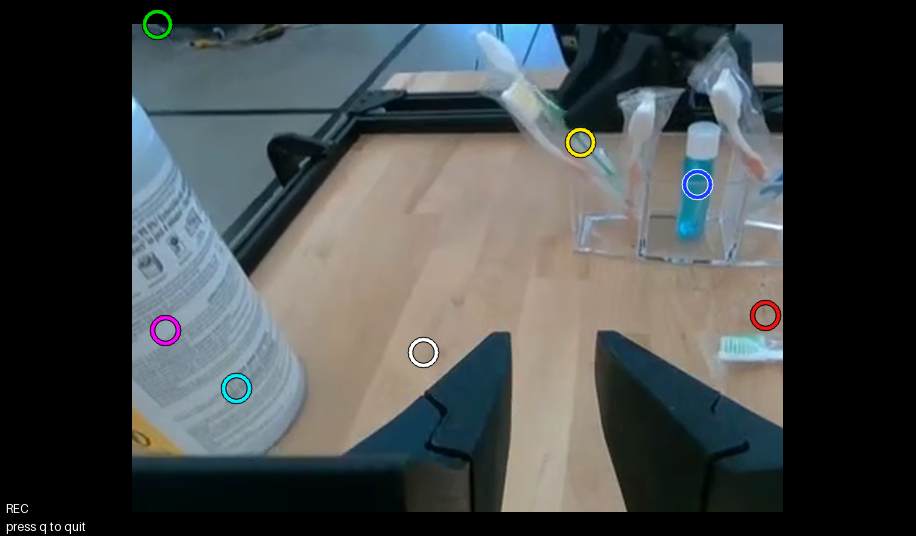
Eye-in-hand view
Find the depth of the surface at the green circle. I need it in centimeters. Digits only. 419.3
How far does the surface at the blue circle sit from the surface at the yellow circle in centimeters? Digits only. 10.0
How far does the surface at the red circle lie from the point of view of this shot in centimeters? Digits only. 33.8
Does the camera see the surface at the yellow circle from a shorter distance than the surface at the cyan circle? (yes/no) No.
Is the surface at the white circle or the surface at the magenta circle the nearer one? surface at the magenta circle
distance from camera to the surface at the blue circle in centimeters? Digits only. 37.0
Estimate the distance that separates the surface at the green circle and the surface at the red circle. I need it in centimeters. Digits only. 504.1
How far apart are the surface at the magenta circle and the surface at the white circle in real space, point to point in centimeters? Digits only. 16.7
